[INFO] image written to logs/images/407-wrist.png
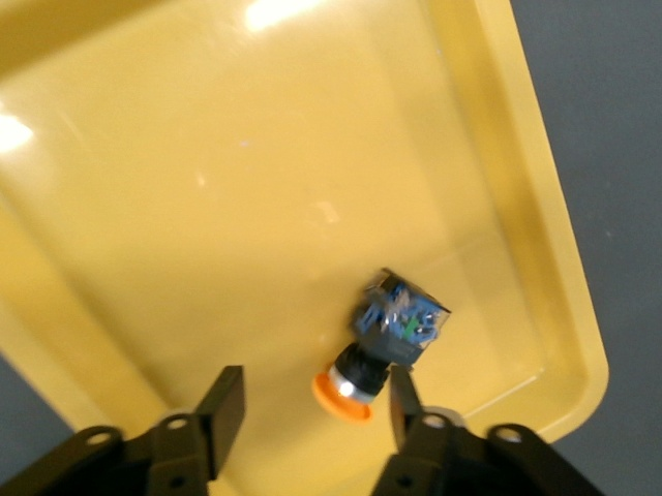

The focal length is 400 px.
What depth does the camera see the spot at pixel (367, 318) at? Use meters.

0.204

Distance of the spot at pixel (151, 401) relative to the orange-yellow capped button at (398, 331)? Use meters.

0.138

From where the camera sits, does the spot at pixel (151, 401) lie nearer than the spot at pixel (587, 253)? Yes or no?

Yes.

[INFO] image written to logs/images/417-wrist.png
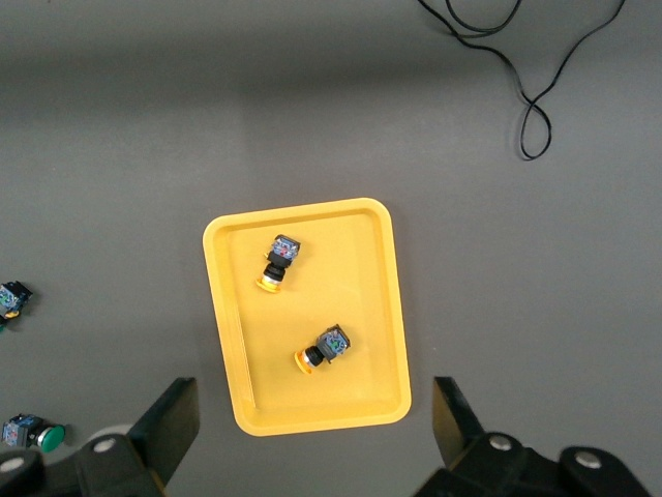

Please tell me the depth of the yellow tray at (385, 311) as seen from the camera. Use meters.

0.596

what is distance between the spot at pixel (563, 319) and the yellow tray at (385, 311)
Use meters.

0.264

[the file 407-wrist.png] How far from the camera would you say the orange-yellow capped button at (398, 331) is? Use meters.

0.197

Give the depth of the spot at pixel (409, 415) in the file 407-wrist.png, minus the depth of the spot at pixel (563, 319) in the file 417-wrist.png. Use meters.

-0.468

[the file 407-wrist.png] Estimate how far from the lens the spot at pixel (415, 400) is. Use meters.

0.129

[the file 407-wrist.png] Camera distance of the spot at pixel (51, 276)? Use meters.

0.187

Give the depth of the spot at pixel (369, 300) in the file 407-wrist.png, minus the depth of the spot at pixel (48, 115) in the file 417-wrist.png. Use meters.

-0.364

